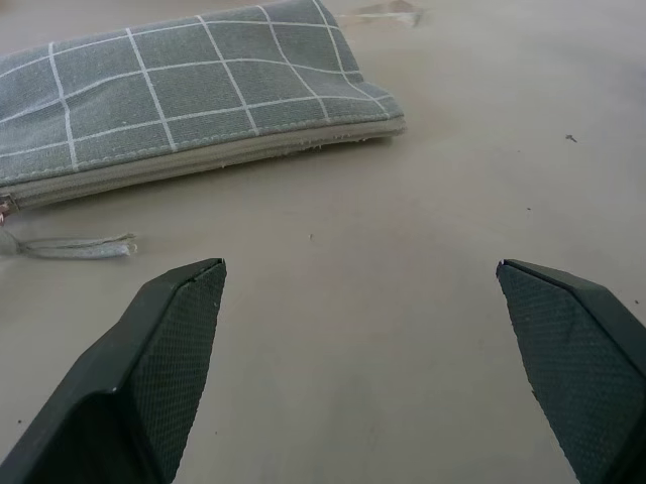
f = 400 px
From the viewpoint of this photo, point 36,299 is 14.9 cm away.
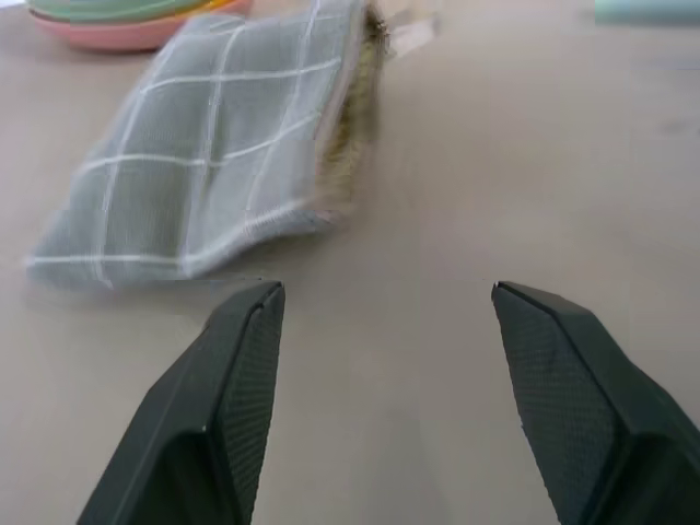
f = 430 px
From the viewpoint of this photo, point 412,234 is 18.0 cm away.
